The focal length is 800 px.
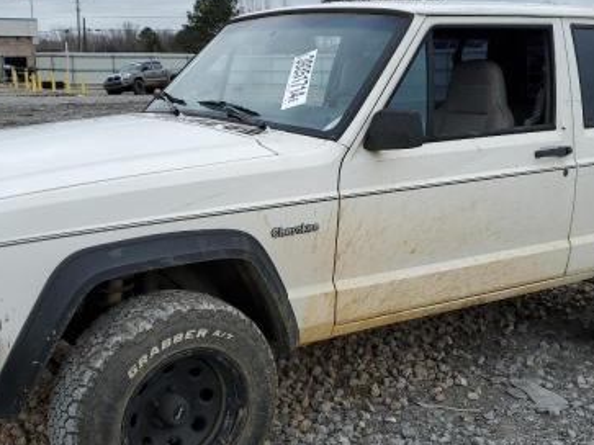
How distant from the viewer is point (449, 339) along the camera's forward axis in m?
4.71

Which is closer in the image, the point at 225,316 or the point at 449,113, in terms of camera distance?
the point at 225,316

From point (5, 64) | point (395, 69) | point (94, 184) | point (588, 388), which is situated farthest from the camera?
point (5, 64)

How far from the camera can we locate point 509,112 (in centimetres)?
395

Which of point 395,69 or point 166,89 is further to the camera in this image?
point 166,89

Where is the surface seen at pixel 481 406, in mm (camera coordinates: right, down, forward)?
(919, 915, 3962)

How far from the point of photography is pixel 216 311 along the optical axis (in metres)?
2.95

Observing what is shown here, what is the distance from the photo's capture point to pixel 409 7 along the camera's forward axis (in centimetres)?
363

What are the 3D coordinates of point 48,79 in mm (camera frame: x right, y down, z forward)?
(-16153, -9292, 52530)

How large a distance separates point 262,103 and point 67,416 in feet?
5.45

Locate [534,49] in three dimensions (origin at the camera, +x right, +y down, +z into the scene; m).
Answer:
(1.19, -0.87, 4.04)

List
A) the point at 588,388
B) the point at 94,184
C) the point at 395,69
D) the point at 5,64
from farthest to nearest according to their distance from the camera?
the point at 5,64
the point at 588,388
the point at 395,69
the point at 94,184

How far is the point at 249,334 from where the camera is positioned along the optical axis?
3020mm

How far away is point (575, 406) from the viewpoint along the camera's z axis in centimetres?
398

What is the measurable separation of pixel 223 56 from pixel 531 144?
1.63m

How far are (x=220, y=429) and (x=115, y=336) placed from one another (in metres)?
0.61

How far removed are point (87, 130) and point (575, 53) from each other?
8.03 feet

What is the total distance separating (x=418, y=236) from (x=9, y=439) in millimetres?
1999

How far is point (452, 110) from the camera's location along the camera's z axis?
3.75m

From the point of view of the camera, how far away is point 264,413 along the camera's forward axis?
10.3ft

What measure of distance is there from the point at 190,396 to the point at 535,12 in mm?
2501

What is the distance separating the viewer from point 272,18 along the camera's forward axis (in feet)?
13.9

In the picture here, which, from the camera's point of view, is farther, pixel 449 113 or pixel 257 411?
pixel 449 113
